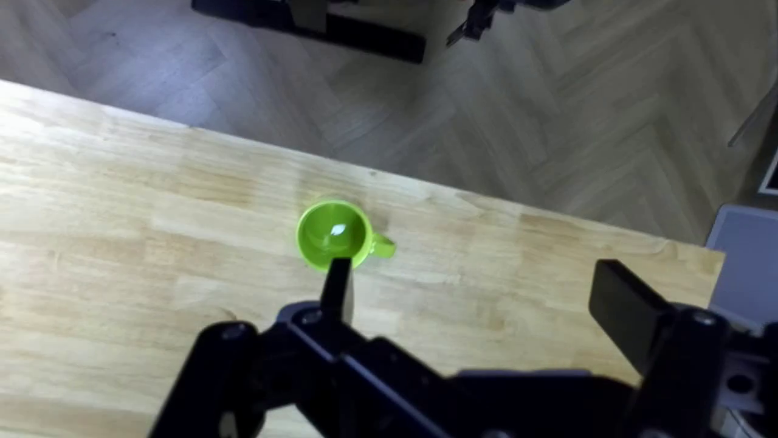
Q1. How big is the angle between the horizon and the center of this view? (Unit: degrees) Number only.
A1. 78

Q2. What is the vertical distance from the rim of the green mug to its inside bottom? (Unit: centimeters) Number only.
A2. 8.8

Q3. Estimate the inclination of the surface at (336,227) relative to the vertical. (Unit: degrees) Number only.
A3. 86

